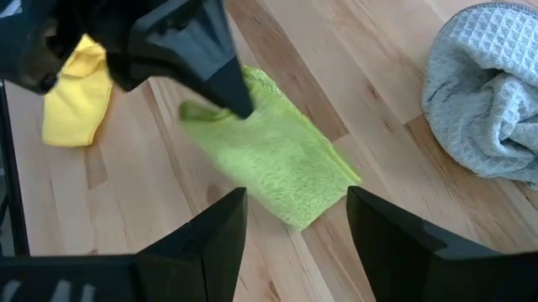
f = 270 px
What's the offset between my fingertips and the grey-white towel located at (487,100), per axis of my own frame?
A. left by 14.7 cm / down by 2.2 cm / forward by 10.4 cm B. right by 14.7 cm / down by 2.2 cm / forward by 10.4 cm C. right by 14.7 cm / up by 2.2 cm / forward by 10.4 cm D. left by 14.7 cm / up by 2.2 cm / forward by 10.4 cm
C. right by 14.7 cm / up by 2.2 cm / forward by 10.4 cm
